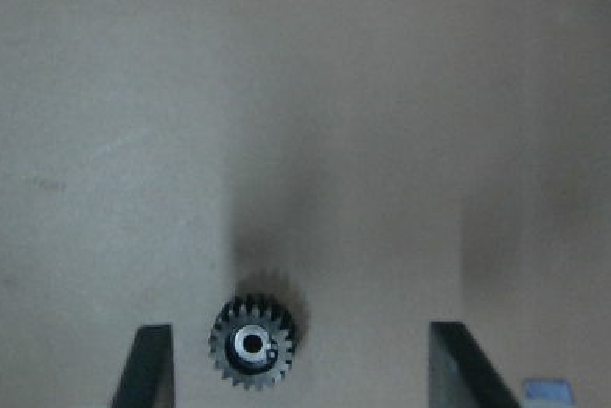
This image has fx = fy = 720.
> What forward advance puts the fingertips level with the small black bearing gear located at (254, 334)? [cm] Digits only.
2.3
